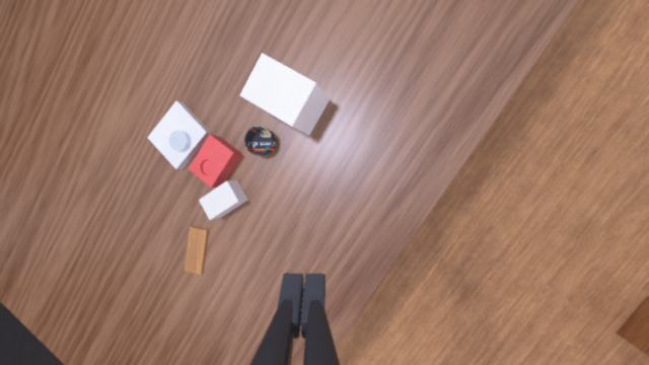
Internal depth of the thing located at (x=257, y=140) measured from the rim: 0.02 m
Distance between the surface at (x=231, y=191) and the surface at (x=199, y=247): 0.12 m
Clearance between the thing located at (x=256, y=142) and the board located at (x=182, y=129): 0.07 m
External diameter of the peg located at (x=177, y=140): 0.03 m
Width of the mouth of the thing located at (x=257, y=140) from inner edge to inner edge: 0.04 m
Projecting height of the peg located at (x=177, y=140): 0.01 m
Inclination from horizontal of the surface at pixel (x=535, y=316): 0°
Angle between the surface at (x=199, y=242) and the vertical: 89°
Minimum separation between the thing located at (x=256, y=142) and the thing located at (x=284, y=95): 0.02 m
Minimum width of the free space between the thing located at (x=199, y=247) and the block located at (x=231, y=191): 0.03 m
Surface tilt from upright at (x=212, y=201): 90°
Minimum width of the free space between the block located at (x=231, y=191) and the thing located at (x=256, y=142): 0.05 m
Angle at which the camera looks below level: 77°
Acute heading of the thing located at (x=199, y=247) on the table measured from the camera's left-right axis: 81°
